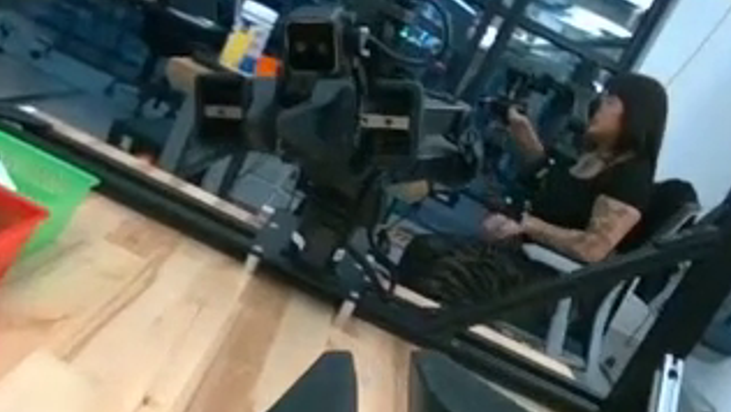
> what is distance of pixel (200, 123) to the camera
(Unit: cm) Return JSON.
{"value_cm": 61.9}
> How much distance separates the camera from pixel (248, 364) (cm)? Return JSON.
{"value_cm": 55.5}
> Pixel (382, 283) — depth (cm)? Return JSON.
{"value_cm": 79.5}
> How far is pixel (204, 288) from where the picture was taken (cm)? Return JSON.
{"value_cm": 65.2}
